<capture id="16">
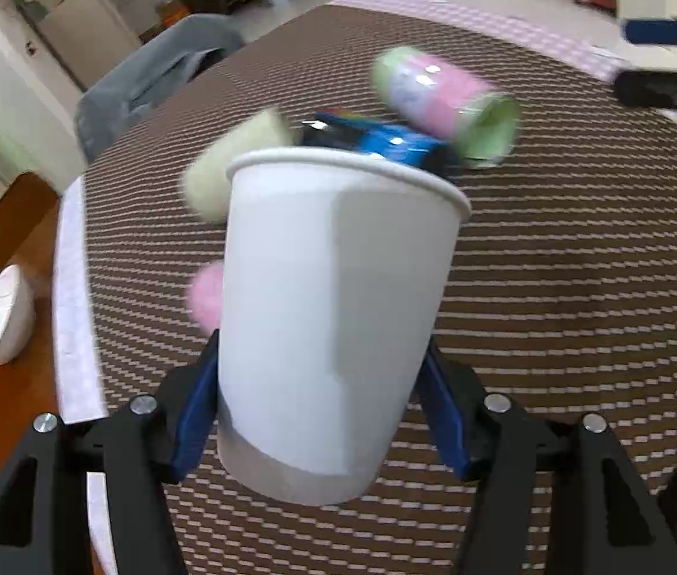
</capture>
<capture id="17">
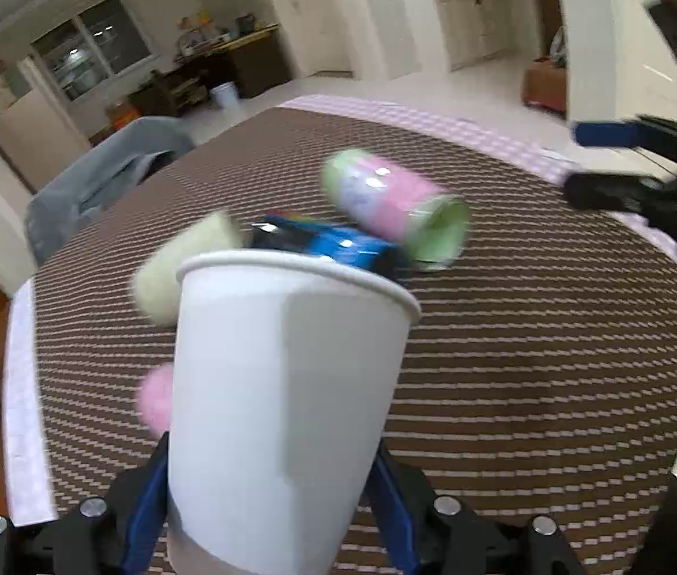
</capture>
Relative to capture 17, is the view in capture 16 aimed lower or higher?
Lower
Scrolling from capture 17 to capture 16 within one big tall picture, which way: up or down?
Down
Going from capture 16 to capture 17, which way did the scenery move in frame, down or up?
Down
